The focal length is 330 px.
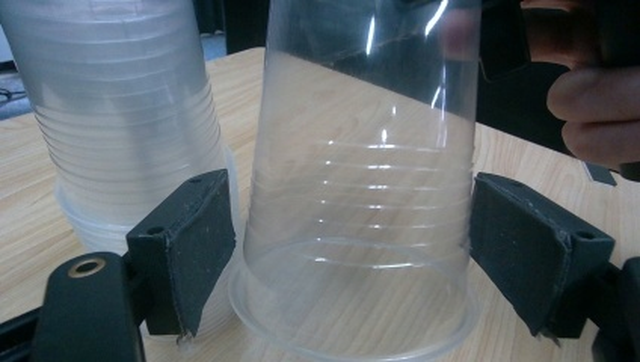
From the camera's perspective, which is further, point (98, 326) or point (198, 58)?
point (198, 58)

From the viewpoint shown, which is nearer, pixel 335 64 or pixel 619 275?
pixel 619 275

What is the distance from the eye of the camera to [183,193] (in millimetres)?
82

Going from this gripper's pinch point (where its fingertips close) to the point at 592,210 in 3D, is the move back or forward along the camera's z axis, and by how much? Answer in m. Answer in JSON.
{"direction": "forward", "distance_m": 0.187}

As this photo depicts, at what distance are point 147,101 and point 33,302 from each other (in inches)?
6.58

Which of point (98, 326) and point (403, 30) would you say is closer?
point (98, 326)

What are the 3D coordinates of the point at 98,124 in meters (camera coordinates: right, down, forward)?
(-0.068, -0.017, 0.100)

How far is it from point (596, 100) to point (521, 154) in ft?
0.895

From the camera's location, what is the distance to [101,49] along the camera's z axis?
0.289 ft

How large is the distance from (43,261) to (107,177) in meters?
0.151

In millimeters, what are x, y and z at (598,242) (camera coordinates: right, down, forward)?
(57, 12, 65)

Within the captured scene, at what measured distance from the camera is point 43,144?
0.299 metres

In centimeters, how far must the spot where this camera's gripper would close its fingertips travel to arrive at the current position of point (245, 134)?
25.0

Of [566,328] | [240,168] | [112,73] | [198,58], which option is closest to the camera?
[566,328]

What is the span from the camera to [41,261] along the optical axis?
0.675ft

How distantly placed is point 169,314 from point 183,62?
7.9 cm

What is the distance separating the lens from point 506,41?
5.83 inches

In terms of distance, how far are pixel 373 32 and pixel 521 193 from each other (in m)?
0.063

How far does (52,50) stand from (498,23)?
0.555 ft

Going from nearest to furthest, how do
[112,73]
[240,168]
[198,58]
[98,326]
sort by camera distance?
[98,326] → [112,73] → [198,58] → [240,168]

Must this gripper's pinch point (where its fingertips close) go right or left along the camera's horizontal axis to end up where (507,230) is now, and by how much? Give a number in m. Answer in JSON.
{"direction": "right", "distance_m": 0.039}

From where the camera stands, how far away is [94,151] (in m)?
0.105

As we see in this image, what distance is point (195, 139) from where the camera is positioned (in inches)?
4.78

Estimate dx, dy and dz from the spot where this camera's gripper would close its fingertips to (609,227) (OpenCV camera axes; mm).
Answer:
(244, 34, 172)

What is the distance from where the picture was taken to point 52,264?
205 millimetres

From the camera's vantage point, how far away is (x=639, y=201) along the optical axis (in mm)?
317

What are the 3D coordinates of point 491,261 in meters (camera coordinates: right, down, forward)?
(0.049, 0.023, 0.092)
